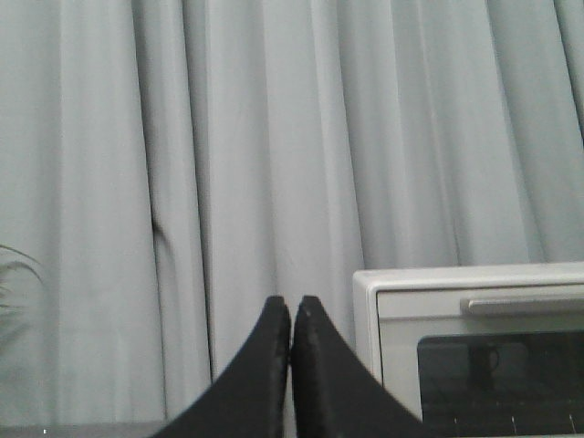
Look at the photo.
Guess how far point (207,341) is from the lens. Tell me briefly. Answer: Somewhere near 69.6 cm.
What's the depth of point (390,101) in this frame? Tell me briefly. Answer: Estimated at 73.9 cm.
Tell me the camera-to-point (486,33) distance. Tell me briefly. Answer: Approximately 72.7 cm.
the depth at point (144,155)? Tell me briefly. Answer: Point (144,155) sits about 72.7 cm away.
